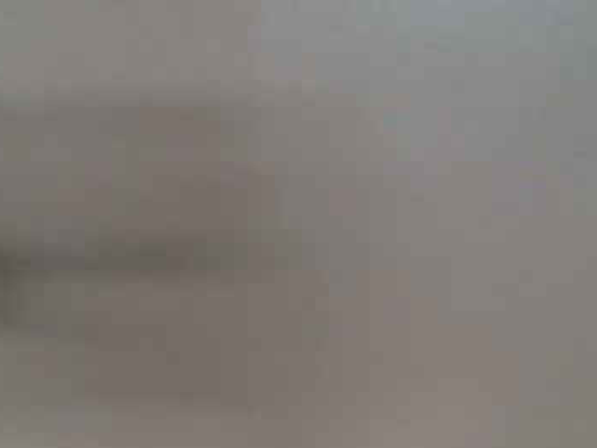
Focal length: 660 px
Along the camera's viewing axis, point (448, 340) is 54.6 cm out.
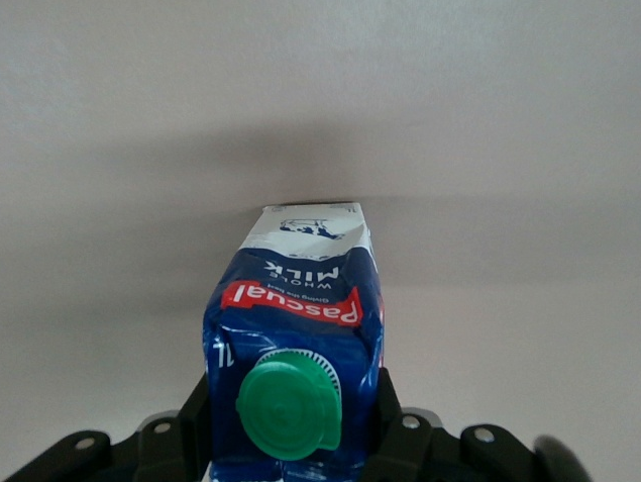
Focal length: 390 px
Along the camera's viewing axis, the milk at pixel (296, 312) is 13.9 cm out.
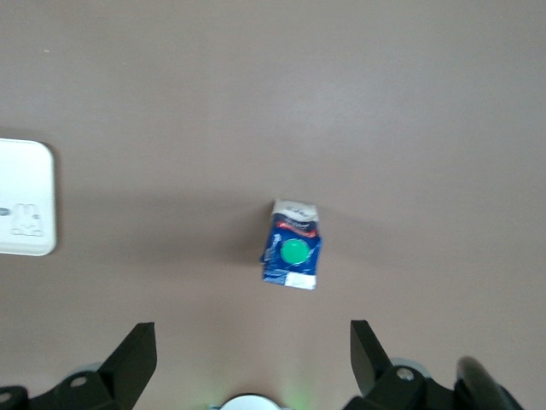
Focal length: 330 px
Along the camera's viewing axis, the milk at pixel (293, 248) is 43.2 cm out.
